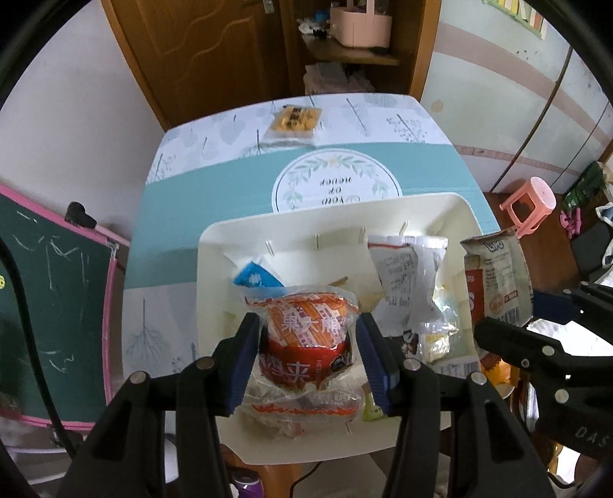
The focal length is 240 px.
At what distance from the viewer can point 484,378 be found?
0.058 meters

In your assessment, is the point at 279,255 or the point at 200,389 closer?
the point at 200,389

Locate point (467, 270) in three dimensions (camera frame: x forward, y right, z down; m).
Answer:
(0.108, 0.091, 0.006)

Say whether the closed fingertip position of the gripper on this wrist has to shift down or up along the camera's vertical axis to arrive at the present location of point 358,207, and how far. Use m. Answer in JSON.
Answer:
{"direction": "up", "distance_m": 0.091}

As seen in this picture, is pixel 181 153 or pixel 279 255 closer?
pixel 279 255

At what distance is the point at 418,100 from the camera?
1.957ft

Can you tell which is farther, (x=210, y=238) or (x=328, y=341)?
(x=210, y=238)

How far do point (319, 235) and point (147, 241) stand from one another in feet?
0.994

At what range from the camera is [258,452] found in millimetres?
177

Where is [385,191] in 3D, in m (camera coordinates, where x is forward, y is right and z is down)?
(0.348, 0.129, -0.109)

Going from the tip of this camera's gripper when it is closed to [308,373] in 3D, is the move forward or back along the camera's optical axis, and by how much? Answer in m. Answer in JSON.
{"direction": "back", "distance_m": 0.033}

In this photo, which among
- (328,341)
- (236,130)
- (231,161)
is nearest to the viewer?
(328,341)

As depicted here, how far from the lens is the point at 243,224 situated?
0.247 metres

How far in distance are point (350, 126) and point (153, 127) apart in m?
1.322

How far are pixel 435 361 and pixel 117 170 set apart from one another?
133.2cm

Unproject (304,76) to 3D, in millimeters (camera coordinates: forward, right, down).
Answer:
(961, -2, -960)

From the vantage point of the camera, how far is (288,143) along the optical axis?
15.93 inches

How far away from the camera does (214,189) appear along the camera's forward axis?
0.375 metres

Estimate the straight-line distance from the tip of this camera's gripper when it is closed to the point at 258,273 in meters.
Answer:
0.164

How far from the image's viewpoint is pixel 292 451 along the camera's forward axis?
17.7cm

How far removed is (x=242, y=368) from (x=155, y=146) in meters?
1.555

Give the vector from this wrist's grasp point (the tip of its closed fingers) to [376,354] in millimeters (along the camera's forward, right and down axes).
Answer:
(-48, 28, 2)

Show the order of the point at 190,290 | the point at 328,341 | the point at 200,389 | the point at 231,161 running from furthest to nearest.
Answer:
the point at 231,161
the point at 190,290
the point at 328,341
the point at 200,389

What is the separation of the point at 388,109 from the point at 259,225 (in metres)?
0.440

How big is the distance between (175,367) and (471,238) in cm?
35.5

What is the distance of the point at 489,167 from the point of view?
35.96 inches

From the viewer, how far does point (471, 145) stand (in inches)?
30.91
